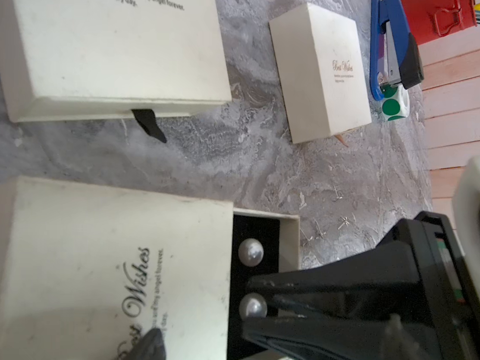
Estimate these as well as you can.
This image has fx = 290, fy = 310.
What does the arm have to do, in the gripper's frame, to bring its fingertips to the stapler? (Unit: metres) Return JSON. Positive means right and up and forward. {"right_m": 0.16, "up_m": 0.05, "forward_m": 0.35}
